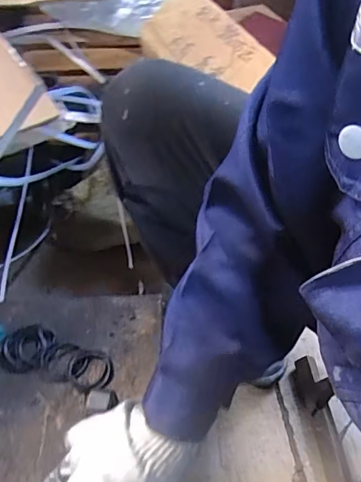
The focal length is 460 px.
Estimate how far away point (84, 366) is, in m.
0.607
